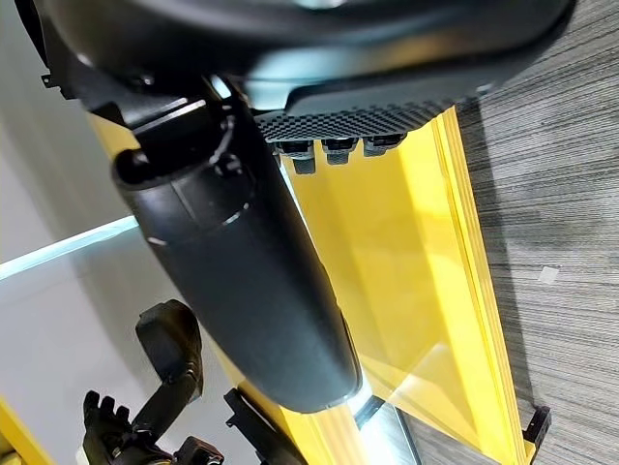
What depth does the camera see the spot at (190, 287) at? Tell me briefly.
Looks like 0.065 m.

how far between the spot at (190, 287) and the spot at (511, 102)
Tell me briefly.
Best guess: 0.687 m.

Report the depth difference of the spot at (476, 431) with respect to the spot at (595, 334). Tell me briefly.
Around 0.100 m, I think.

